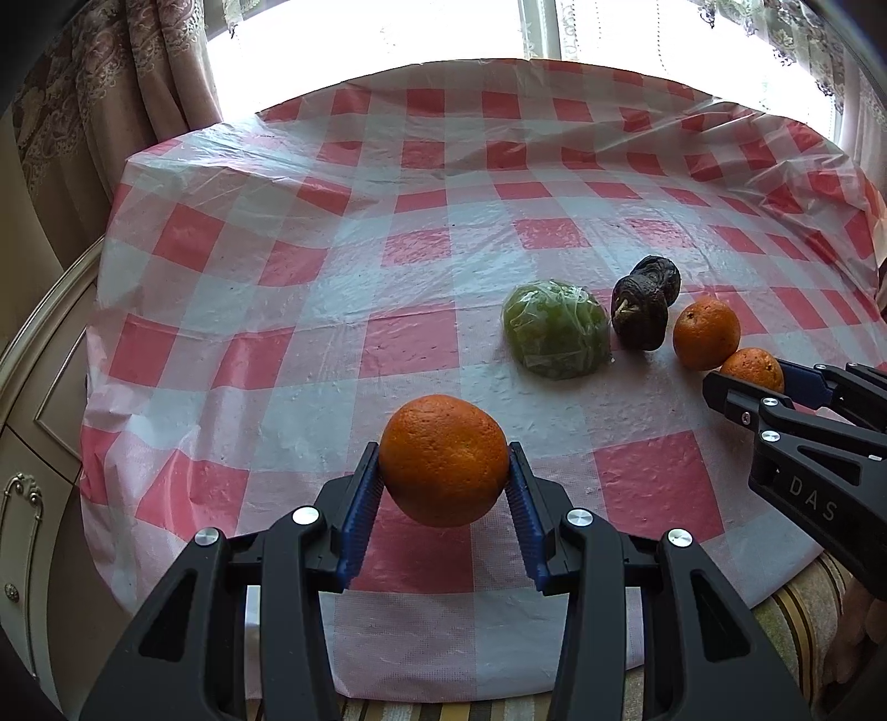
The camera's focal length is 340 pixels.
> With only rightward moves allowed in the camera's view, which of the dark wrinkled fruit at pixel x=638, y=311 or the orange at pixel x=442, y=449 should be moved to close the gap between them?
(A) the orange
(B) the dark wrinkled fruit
A
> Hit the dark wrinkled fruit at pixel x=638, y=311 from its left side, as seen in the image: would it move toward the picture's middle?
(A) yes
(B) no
B
